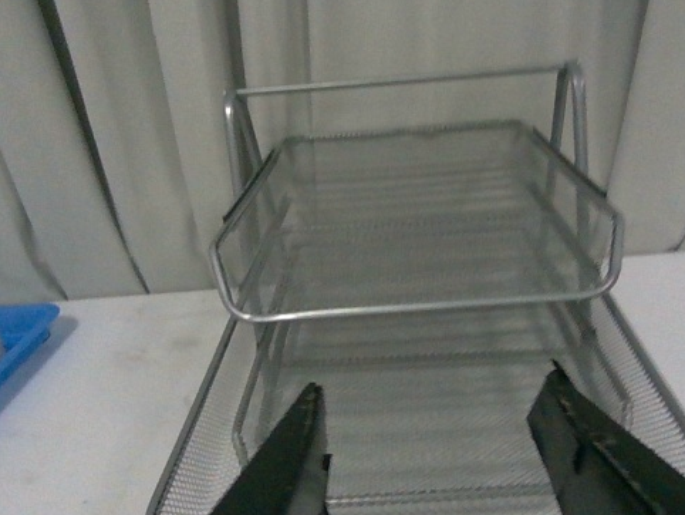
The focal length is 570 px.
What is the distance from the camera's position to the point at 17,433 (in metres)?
0.52

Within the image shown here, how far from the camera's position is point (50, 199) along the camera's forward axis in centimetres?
64.7

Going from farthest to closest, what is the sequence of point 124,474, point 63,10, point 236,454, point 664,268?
point 664,268 > point 63,10 > point 124,474 > point 236,454

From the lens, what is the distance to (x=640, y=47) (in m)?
0.56

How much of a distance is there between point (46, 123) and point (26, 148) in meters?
0.04

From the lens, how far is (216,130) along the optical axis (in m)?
0.60

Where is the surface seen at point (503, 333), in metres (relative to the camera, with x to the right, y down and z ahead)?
(0.163, 0.077, 0.565)

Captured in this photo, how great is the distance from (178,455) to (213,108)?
40.1 centimetres

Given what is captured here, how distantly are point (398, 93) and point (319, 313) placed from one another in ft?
1.11

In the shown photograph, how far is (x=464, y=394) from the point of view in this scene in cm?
49.4

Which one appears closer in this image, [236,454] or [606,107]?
[236,454]

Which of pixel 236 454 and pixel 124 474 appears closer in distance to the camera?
pixel 236 454

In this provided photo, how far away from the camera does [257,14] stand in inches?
21.63

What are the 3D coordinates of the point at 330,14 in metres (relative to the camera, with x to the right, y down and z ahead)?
(-0.012, -0.239, 0.559)

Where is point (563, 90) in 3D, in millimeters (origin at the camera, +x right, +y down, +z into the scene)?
(199, -150, 501)

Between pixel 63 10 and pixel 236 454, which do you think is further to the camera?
pixel 63 10

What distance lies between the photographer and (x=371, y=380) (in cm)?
52.5

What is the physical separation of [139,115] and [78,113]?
7.1 centimetres

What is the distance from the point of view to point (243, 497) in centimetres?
7.1

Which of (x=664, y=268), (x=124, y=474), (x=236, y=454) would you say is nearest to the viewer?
(x=236, y=454)

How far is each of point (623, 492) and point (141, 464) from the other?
0.46 meters

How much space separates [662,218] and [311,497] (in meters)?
0.69

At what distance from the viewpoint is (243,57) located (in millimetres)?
576
